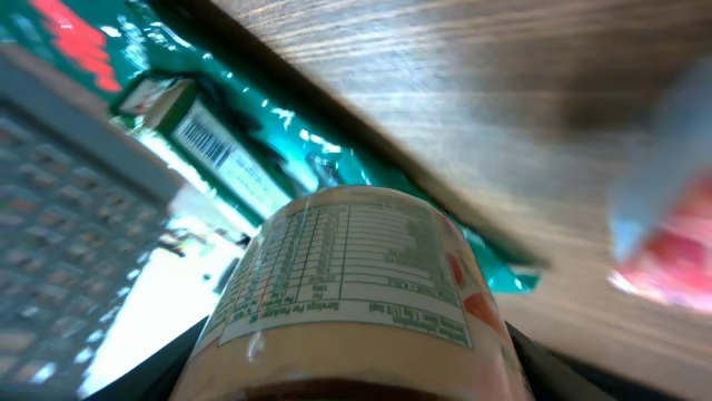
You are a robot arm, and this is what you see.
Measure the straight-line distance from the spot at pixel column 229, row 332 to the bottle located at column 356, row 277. Approximately 1.0 inches.
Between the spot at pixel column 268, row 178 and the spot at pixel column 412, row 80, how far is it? Approximately 4.0 inches.
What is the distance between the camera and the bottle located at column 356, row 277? Approximately 2.6 inches.
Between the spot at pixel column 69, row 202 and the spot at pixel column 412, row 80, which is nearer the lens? The spot at pixel column 412, row 80.
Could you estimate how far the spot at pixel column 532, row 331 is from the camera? Approximately 9.5 inches.
